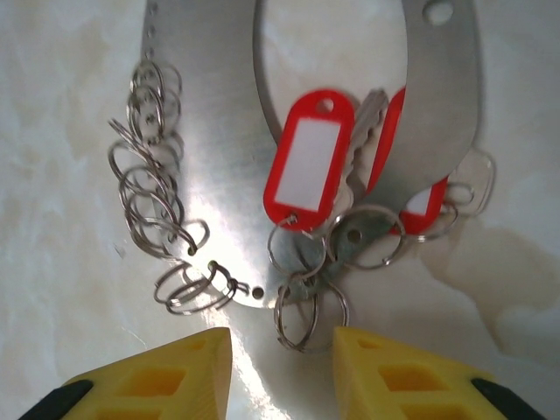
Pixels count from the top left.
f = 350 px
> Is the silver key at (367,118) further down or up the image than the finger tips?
up
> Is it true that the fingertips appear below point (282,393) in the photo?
no
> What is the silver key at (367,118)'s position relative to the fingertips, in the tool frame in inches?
1.1 inches to the right, 2.0 inches up, 1.8 inches forward
